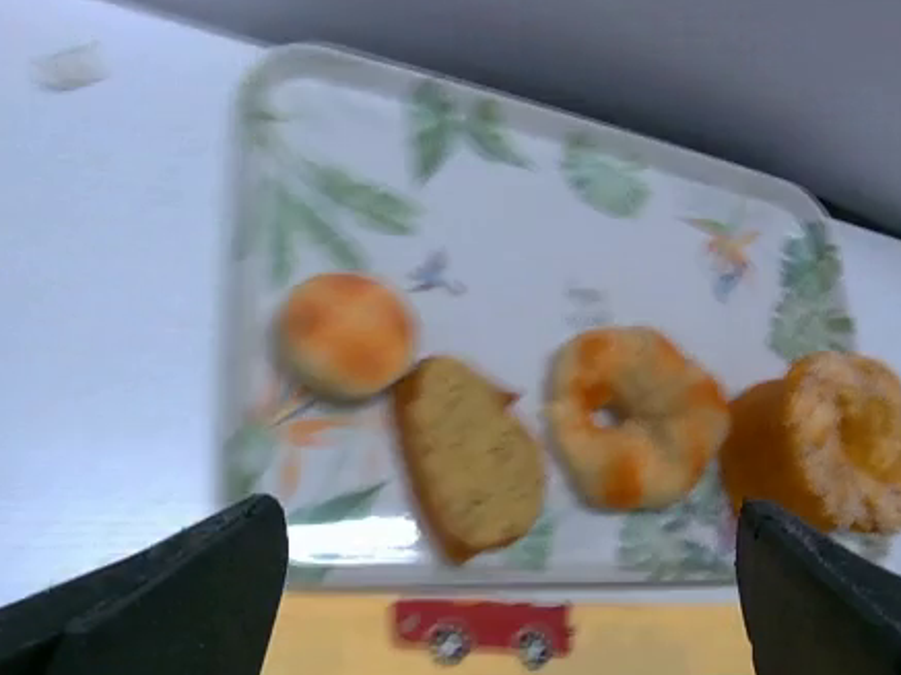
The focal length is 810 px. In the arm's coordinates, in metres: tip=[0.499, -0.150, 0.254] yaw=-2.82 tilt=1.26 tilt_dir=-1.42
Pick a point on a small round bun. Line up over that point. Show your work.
Small round bun: pixel (343, 333)
Where the gripper would land: (262, 622)
Offset right in the image ≈ 0.017 m
Offset up in the image ≈ 0.130 m
Image right, in the arm's axes = (cos(yaw), sin(yaw)) = (cos(-2.82), sin(-2.82)) = (-0.949, -0.316)
Image up, in the arm's axes = (-sin(yaw), cos(yaw)) = (0.316, -0.949)
Move = offset right × image right + offset up × image up = 0.017 × (-0.949, -0.316) + 0.130 × (0.316, -0.949) = (0.025, -0.129) m
New position = tip + move = (0.499, -0.150) + (0.025, -0.129) = (0.524, -0.279) m
Length of the move = √(0.025² + (-0.129)²) = 0.131 m
Lined up before moving (within 0.02 m)? 0.131 ≥ 0.02, so no
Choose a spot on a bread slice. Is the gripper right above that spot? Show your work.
Bread slice: pixel (477, 473)
Where the gripper would land: (262, 622)
Offset right in the image ≈ 0.090 m
Offset up in the image ≈ 0.073 m
Image right, in the arm's axes = (cos(yaw), sin(yaw)) = (cos(-2.82), sin(-2.82)) = (-0.949, -0.316)
Image up, in the arm's axes = (-sin(yaw), cos(yaw)) = (0.316, -0.949)
Move = offset right × image right + offset up × image up = 0.090 × (-0.949, -0.316) + 0.073 × (0.316, -0.949) = (-0.062, -0.098) m
New position = tip + move = (0.499, -0.150) + (-0.062, -0.098) = (0.437, -0.248) m
Length of the move = √((-0.062)² + (-0.098)²) = 0.116 m
Lined up (within 0.02 m)? 0.116 ≥ 0.02, so no
